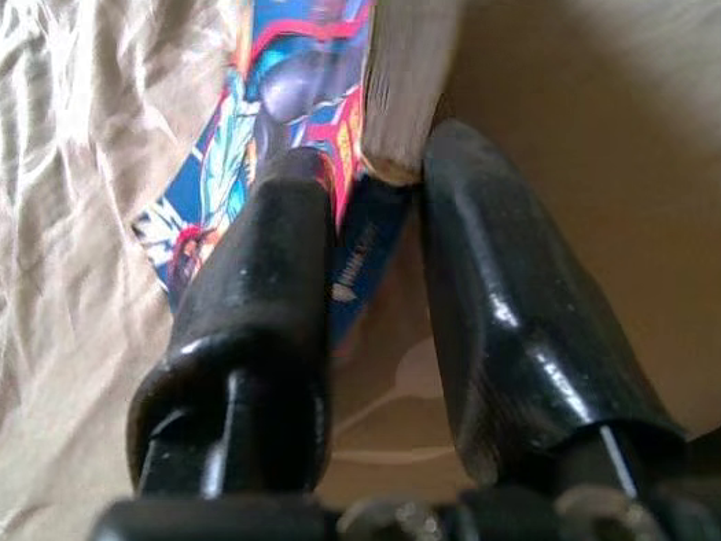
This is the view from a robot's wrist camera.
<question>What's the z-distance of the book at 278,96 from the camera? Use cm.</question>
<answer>16.5 centimeters</answer>
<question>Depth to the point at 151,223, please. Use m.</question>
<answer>0.267 meters</answer>
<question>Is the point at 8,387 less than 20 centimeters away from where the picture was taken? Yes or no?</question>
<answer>no</answer>
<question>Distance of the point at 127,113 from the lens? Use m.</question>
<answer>0.298 meters</answer>
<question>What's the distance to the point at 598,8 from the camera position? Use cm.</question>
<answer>14.7 centimeters</answer>
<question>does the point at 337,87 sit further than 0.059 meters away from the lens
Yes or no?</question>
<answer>yes</answer>
